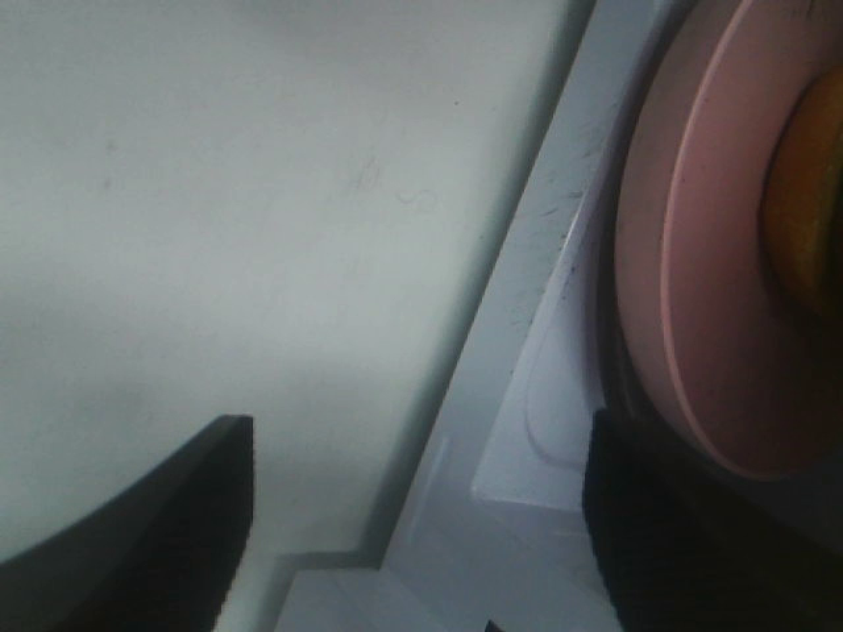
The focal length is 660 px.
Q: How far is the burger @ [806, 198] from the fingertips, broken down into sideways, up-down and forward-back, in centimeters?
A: right 15.4, then up 1.3, then forward 15.3
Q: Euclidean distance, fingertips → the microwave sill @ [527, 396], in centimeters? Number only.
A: 11.5
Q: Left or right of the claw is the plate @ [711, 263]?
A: right
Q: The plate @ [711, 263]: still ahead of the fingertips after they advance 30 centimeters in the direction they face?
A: no
